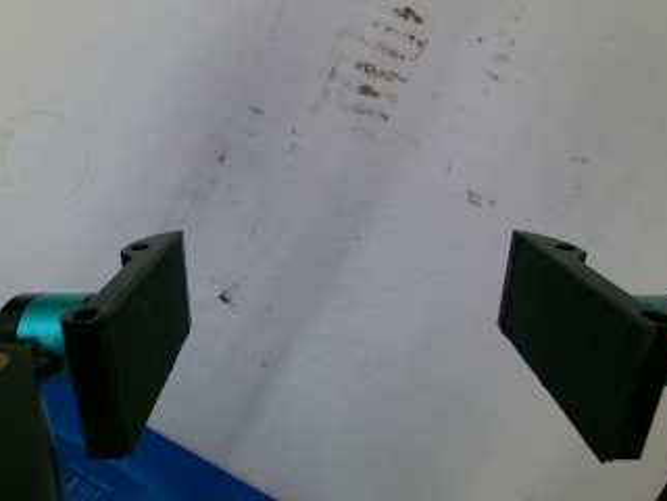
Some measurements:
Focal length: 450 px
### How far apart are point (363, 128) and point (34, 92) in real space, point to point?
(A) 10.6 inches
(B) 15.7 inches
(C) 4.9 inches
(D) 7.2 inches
(D)

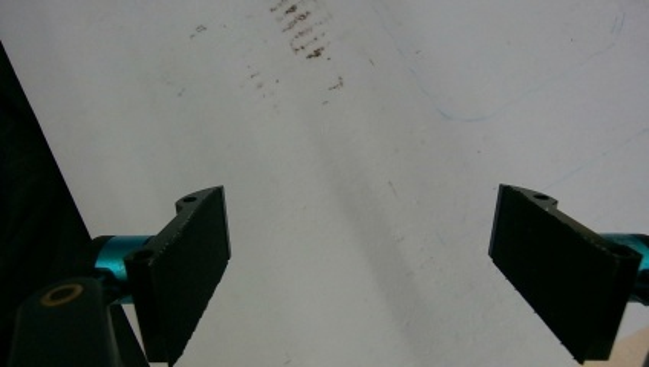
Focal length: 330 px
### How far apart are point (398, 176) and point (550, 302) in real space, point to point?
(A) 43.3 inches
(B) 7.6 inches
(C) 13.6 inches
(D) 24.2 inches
(B)

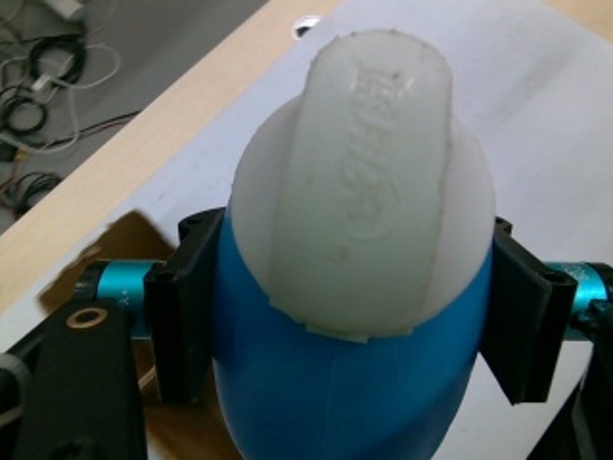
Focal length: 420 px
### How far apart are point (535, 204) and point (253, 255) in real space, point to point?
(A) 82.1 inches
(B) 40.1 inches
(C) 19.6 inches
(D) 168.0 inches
(C)

